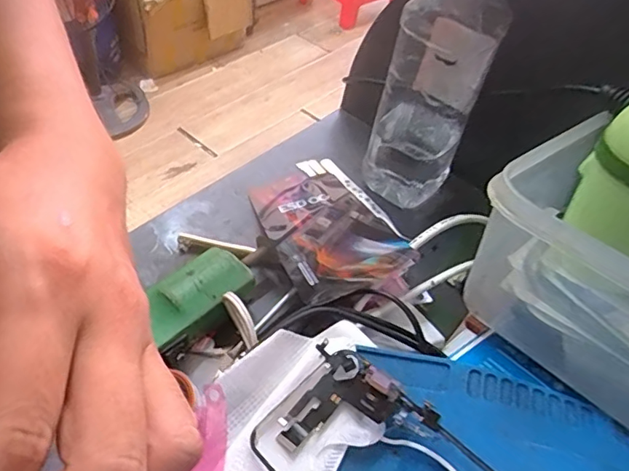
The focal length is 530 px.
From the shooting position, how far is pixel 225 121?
1840 mm

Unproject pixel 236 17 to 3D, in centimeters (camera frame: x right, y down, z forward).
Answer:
(-29.9, -81.9, 198.9)

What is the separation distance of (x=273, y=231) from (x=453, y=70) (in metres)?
0.176

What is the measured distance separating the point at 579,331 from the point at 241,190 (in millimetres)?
259

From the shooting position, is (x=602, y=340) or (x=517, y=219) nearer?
(x=517, y=219)

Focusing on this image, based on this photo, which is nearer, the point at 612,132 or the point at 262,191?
the point at 612,132

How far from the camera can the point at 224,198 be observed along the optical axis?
0.422 meters

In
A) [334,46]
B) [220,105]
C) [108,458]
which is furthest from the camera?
[334,46]

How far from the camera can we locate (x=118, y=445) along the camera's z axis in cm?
13.0

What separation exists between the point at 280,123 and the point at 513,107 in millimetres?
1548

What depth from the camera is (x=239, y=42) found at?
2.127 metres

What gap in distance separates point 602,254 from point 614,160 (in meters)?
0.050

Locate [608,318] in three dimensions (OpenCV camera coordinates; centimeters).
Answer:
(13.9, 4.0, 27.3)

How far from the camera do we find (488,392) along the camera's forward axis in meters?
0.267

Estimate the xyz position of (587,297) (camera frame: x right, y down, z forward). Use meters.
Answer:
(0.133, 0.031, 0.281)

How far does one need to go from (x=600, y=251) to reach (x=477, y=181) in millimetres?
237

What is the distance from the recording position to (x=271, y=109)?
1926 millimetres

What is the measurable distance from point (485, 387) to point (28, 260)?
21.7 centimetres

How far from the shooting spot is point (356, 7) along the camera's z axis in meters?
2.384

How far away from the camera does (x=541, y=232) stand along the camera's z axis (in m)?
0.235

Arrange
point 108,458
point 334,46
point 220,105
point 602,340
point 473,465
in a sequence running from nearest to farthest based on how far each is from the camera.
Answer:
point 108,458
point 473,465
point 602,340
point 220,105
point 334,46

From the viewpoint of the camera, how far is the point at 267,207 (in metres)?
0.419

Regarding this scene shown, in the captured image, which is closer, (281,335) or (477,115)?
(281,335)
